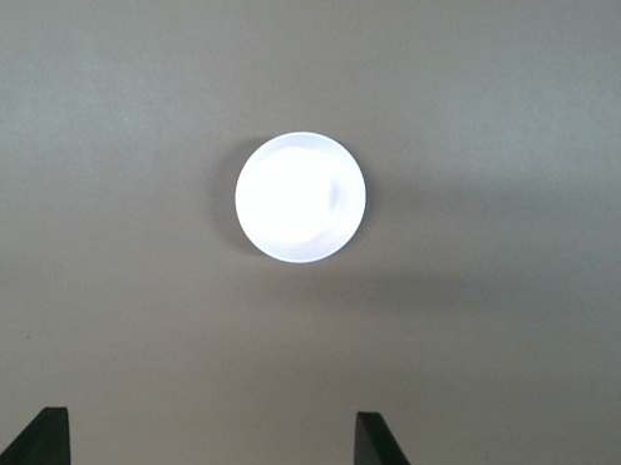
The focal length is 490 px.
the white bowl at pixel 299,199 width estimate: 12.3 cm
